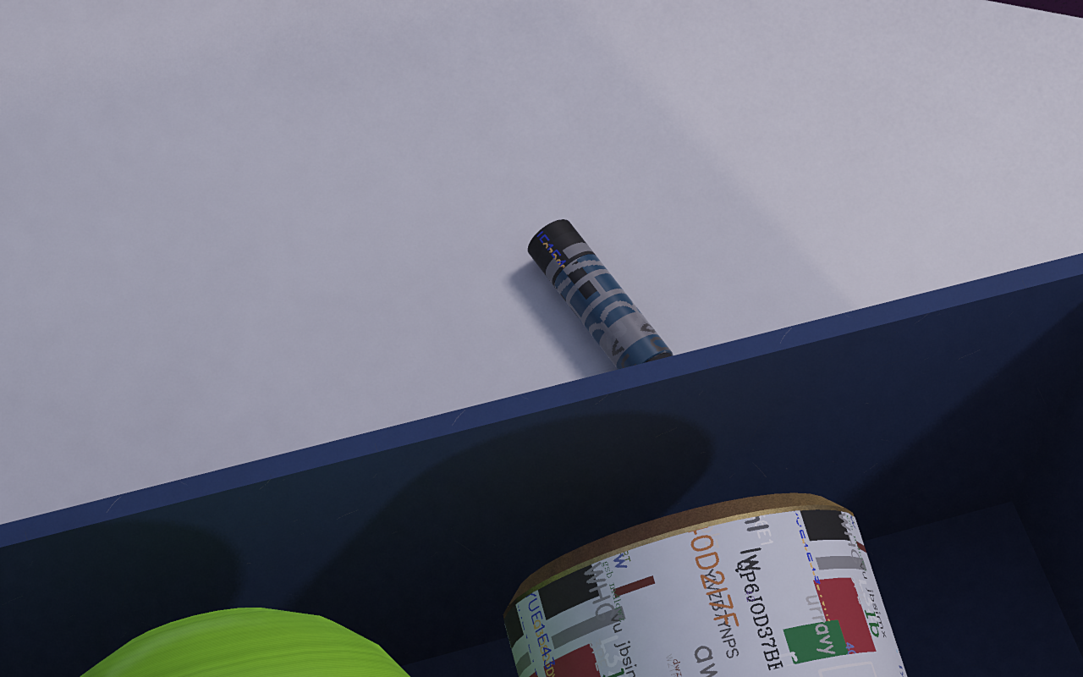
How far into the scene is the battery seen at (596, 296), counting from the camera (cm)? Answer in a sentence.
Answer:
The camera is 56.3 cm from the battery seen at (596, 296).
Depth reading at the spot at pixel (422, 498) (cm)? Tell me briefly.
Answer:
Looks like 44.4 cm.
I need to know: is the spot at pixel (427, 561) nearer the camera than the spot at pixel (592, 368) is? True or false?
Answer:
True.
